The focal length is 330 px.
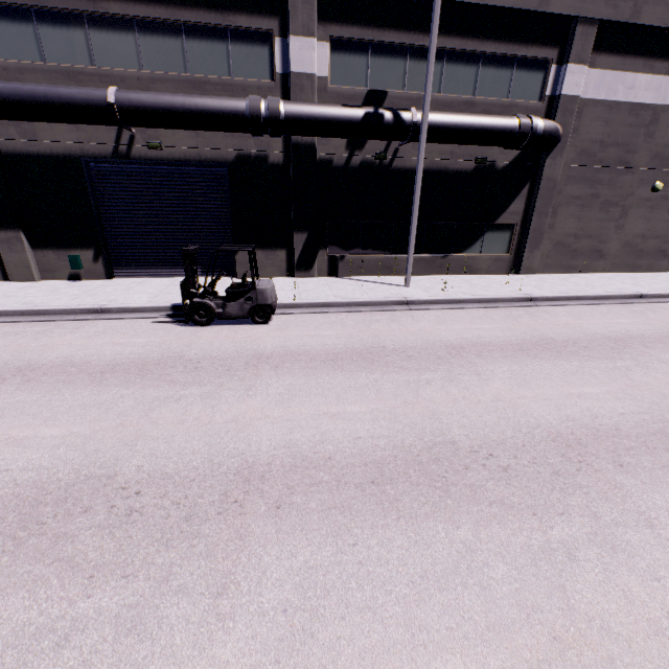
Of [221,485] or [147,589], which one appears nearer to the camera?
[147,589]

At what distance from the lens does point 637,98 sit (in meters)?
14.5

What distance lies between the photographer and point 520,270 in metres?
16.4

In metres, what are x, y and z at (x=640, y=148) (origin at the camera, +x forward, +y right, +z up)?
(15.37, 14.05, 8.52)

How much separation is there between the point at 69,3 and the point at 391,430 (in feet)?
52.6

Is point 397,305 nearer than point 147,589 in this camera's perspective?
No

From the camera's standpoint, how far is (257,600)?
10.5ft

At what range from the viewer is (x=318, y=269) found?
49.3 feet

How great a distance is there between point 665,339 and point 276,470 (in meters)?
11.7

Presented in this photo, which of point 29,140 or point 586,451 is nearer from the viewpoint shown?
point 586,451

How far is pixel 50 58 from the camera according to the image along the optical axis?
36.3ft

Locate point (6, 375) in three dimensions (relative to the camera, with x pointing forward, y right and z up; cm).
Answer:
(698, -683, -86)

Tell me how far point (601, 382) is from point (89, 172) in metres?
17.3

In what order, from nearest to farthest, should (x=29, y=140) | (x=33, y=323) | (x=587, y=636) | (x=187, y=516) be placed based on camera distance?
1. (x=587, y=636)
2. (x=187, y=516)
3. (x=33, y=323)
4. (x=29, y=140)

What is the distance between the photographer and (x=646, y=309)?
12.4 metres

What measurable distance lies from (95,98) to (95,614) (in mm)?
13410

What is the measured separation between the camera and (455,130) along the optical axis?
12.4 meters

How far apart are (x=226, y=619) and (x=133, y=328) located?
28.0 feet

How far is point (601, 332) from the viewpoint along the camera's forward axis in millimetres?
10102

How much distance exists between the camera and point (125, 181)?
42.1ft

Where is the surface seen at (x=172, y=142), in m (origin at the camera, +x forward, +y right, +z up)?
(12.38, -5.98, 7.10)

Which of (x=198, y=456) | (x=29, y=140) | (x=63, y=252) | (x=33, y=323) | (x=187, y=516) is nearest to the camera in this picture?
(x=187, y=516)

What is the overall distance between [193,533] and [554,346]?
9.40 meters
